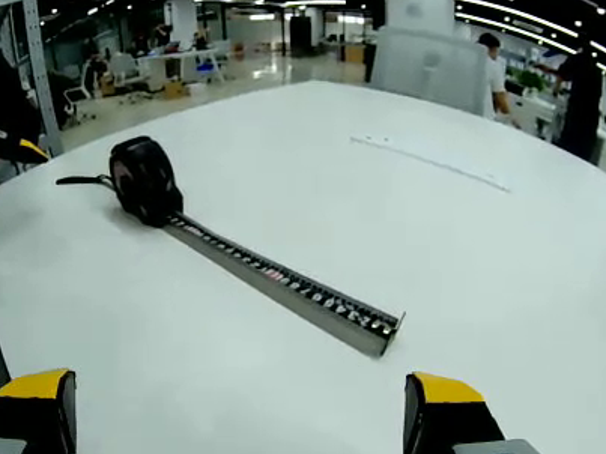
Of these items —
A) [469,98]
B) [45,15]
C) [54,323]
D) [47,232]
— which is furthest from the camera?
[45,15]

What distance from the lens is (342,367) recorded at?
0.19 metres

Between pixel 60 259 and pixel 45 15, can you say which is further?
pixel 45 15

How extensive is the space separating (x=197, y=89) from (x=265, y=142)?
167.37 inches

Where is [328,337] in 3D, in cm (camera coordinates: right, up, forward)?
(1.9, -7.5, 20.8)

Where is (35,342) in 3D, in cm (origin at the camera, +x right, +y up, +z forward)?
(-19.5, -9.1, 16.4)

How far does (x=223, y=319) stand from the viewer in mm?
213

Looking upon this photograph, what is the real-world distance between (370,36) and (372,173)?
5.65 meters

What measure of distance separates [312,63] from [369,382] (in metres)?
5.56

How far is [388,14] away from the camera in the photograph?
4.16 metres

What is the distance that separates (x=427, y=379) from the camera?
0.10m

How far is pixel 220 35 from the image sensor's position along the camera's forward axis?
4721 mm

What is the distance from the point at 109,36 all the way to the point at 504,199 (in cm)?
605.6

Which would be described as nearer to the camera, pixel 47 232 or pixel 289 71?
pixel 47 232

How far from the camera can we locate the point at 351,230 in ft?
1.02

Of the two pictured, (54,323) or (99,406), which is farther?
(54,323)

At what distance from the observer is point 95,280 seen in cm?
22.8

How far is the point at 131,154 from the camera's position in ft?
0.90

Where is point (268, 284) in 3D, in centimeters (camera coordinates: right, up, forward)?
(-2.6, -4.4, 23.8)

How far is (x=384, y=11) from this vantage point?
4.44 meters

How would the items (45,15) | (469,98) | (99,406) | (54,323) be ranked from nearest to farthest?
(99,406)
(54,323)
(469,98)
(45,15)

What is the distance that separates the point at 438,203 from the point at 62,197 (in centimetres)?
49.7

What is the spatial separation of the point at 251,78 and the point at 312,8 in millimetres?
2150
